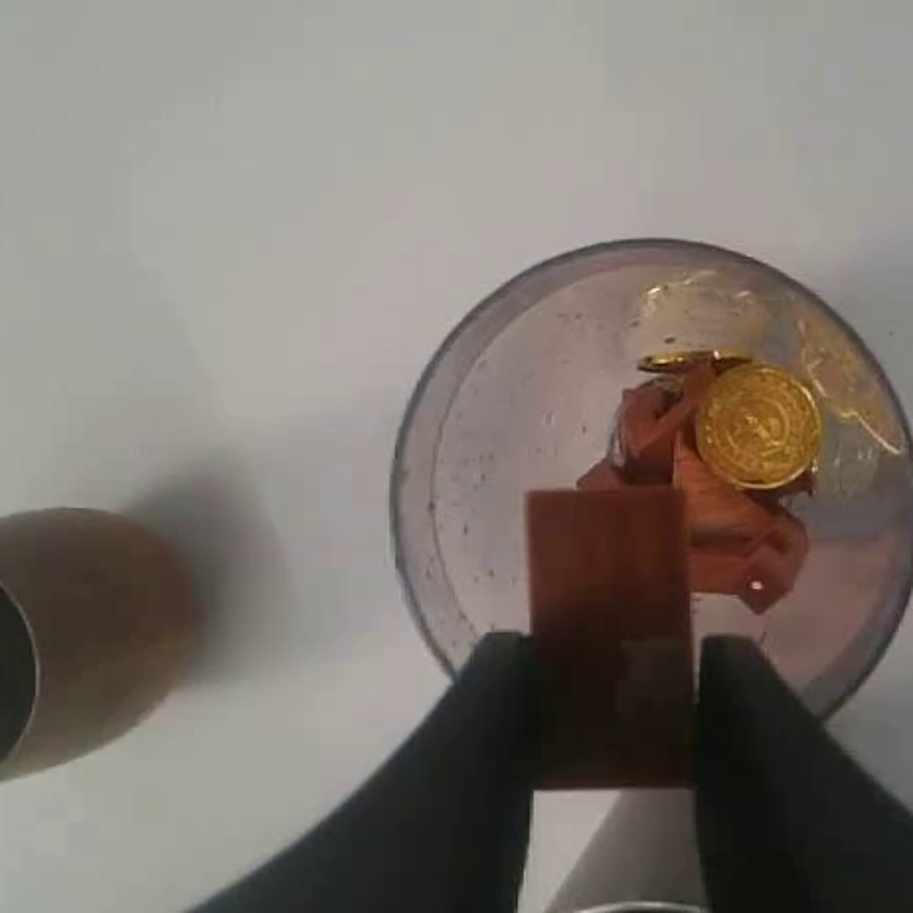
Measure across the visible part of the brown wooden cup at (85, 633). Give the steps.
Real span ~ 7.1 cm
Opposite edges: (85, 510), (85, 751)
Span in pixels = 751 - 510 = 241 px
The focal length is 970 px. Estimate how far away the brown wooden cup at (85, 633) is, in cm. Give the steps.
Depth = focal length * real span / span in pixels = 970 * 7.1 / 241 = 28.6 cm
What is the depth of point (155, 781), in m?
0.335
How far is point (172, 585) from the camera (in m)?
0.316
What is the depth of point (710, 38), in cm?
30.0
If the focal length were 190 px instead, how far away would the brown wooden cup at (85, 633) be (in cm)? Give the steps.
Depth = focal length * real span / span in pixels = 190 * 7.1 / 241 = 5.6 cm
